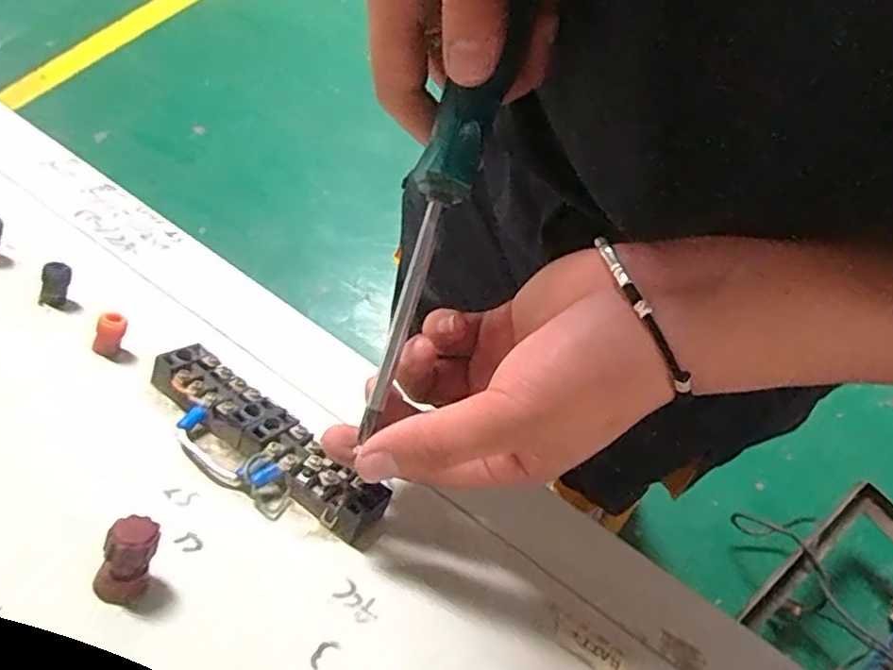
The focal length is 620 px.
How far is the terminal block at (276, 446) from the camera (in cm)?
26.6
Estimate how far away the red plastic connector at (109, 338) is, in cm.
27.9
